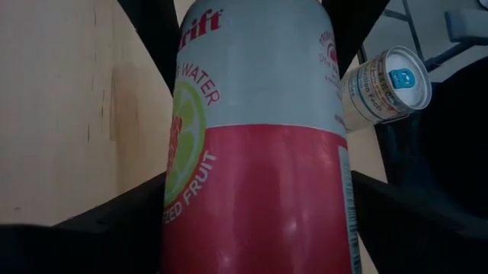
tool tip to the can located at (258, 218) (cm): 4.8
